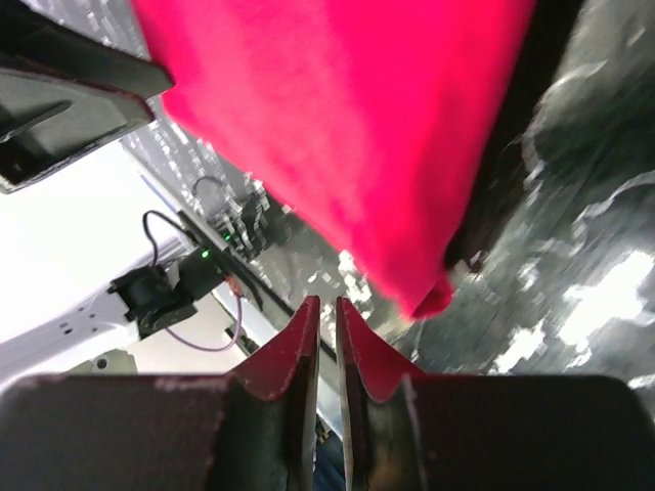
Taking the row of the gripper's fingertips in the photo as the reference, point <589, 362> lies below it.
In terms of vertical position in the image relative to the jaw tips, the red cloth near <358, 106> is further up.
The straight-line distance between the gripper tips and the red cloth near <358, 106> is 0.07 m.
